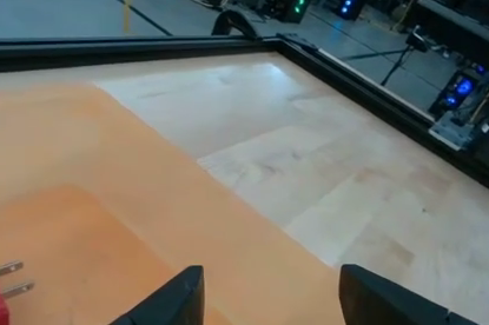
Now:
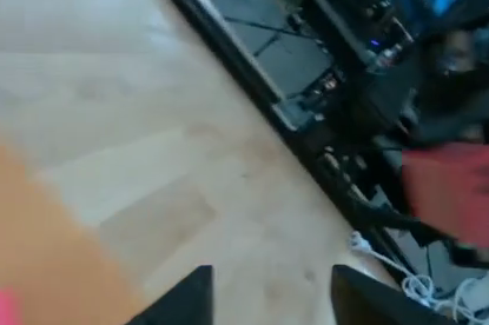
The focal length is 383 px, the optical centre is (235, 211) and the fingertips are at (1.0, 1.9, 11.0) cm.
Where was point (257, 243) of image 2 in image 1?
[465, 278]
